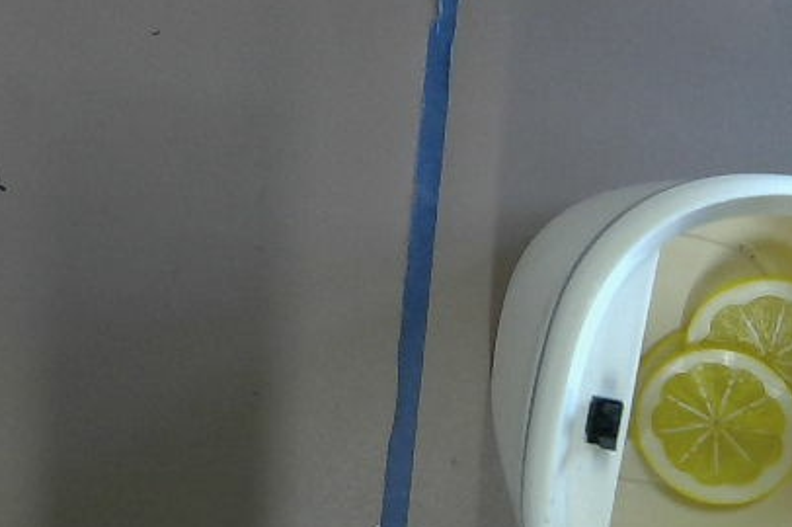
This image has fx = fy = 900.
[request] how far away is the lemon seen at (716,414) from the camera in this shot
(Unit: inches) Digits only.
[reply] 13.2
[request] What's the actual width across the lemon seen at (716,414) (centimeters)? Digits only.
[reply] 6.3
